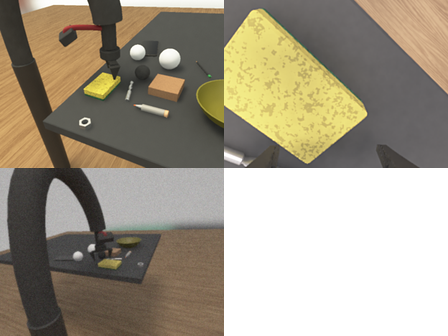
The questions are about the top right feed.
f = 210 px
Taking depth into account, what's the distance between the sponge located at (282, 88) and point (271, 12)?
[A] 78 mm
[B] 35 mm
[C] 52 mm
C
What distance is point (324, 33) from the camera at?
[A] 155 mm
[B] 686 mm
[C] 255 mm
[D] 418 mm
A
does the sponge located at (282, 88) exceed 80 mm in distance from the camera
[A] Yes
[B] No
A
